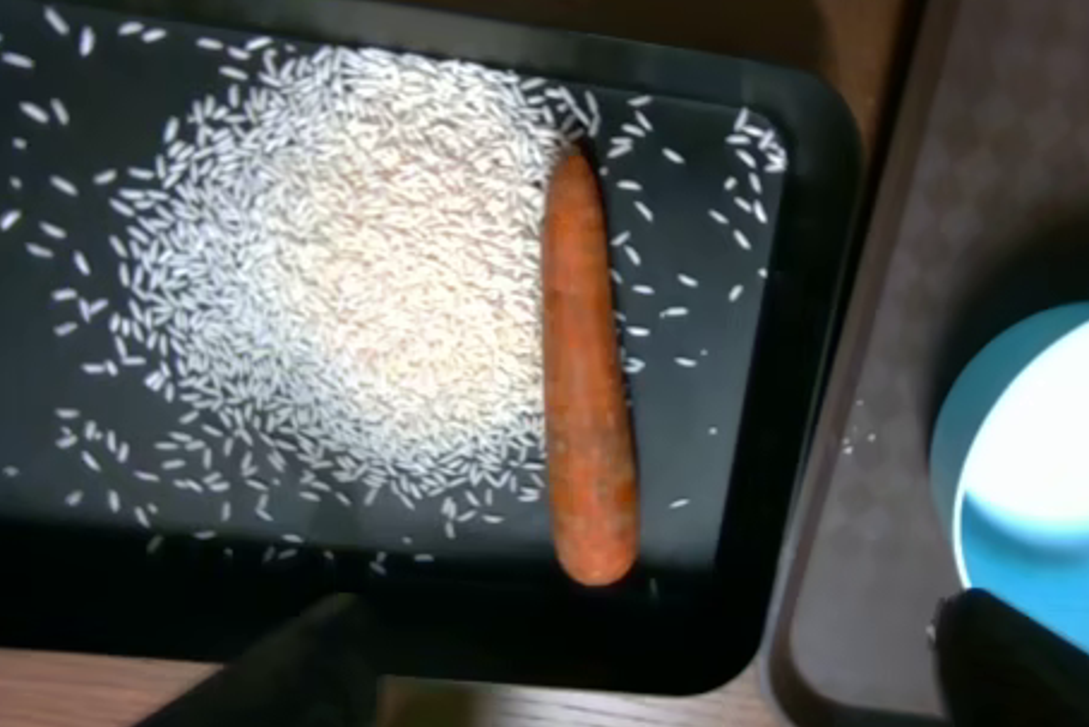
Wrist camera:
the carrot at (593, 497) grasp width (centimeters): 2
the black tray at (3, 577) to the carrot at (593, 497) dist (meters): 0.19
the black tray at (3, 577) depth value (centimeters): 25
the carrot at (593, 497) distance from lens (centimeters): 23
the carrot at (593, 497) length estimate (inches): 5
